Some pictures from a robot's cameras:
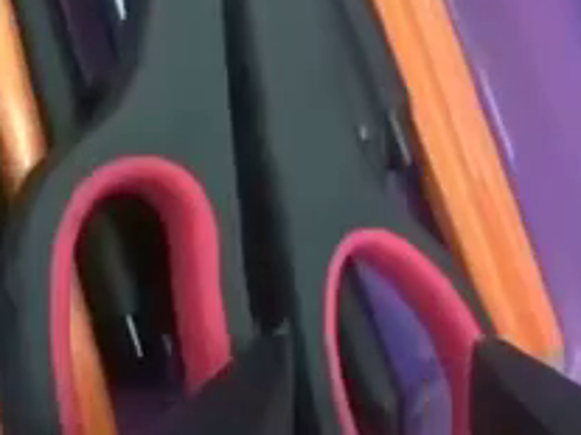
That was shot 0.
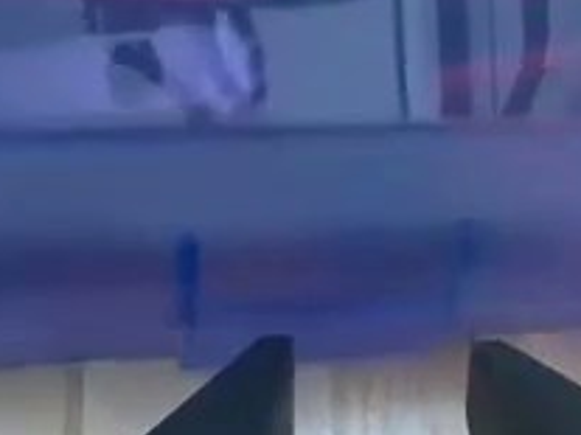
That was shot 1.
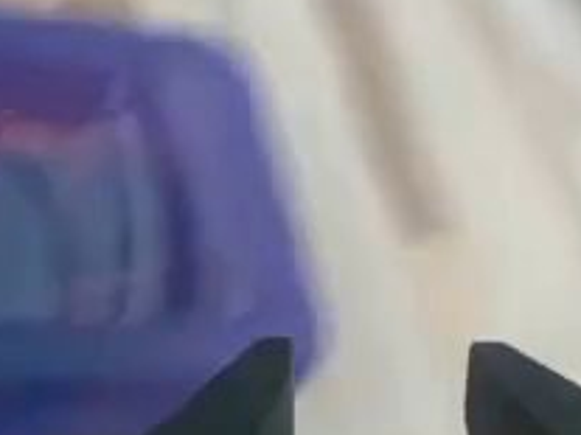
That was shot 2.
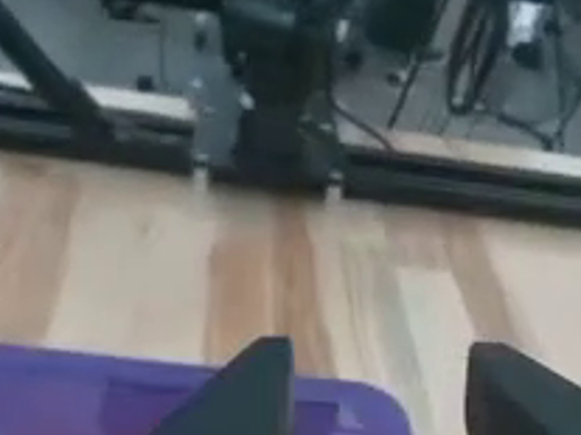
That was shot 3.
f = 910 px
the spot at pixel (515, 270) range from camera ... 69.2 centimetres
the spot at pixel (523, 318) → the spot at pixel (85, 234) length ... 31.1 centimetres
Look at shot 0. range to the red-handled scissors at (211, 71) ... 11.7 centimetres
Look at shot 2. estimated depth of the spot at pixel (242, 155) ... 29.9 centimetres
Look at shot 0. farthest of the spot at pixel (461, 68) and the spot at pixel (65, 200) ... the spot at pixel (461, 68)
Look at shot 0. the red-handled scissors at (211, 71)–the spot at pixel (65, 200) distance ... 2.6 centimetres
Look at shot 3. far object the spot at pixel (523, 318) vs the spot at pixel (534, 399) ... the spot at pixel (523, 318)
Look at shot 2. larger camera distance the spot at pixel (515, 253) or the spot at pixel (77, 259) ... the spot at pixel (515, 253)
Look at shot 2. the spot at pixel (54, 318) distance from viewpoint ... 24.0 centimetres
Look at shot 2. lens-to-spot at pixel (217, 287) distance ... 26.7 centimetres
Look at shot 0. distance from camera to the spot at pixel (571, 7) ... 15.9 centimetres
